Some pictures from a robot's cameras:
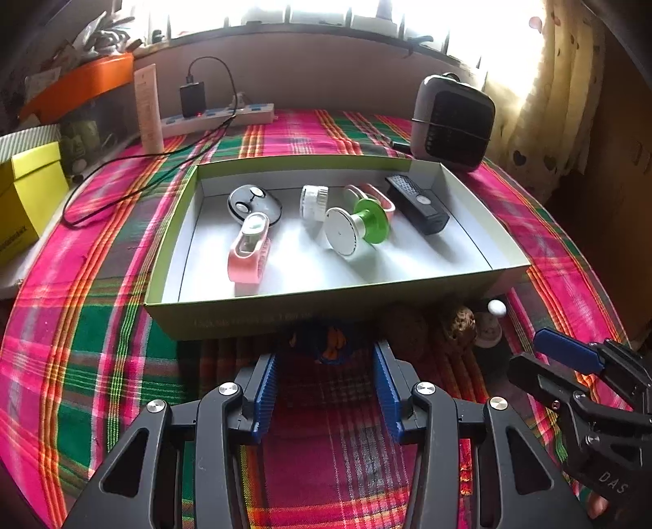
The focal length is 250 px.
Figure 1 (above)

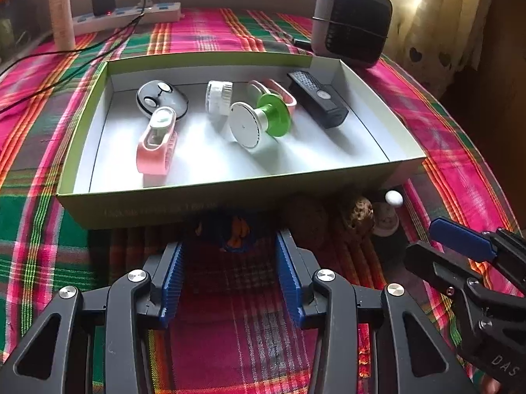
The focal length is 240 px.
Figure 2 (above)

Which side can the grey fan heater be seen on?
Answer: Right.
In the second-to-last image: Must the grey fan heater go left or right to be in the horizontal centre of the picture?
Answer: Left.
